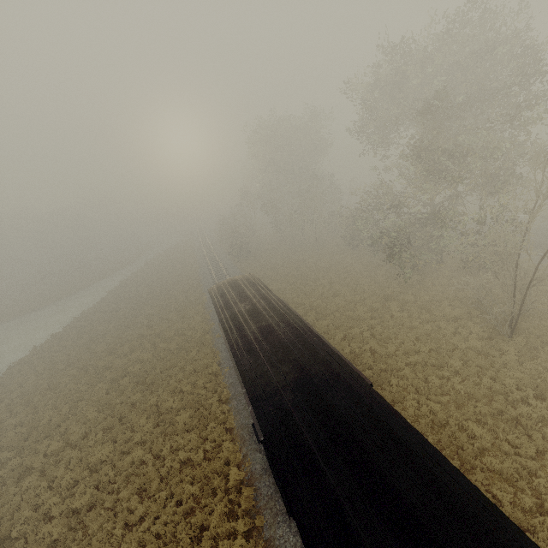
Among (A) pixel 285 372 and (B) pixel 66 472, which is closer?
(A) pixel 285 372

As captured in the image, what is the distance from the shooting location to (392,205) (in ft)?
71.6

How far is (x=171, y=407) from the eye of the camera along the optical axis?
1703cm

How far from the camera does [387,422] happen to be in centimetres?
693

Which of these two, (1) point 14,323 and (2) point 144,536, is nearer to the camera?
(2) point 144,536

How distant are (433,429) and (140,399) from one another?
17068 mm

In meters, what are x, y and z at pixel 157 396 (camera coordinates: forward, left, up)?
(17.73, 7.56, -7.95)

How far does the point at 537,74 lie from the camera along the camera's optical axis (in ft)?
51.3

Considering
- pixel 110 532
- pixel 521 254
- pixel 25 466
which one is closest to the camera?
pixel 110 532

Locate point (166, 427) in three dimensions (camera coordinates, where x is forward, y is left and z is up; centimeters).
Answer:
(1567, 615, -879)

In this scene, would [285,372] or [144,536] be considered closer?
[285,372]

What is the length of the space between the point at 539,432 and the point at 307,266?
81.9ft

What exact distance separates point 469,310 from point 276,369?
15.9m

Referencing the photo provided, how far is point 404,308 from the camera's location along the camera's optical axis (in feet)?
67.1

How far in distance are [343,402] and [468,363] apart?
10.9 meters

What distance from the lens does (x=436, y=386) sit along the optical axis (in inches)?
553

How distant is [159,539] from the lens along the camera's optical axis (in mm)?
10734

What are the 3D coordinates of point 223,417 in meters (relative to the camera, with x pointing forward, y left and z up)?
(15.10, 2.81, -7.90)

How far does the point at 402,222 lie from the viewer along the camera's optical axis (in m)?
21.5

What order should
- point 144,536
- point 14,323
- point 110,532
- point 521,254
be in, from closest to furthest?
point 144,536 < point 110,532 < point 521,254 < point 14,323
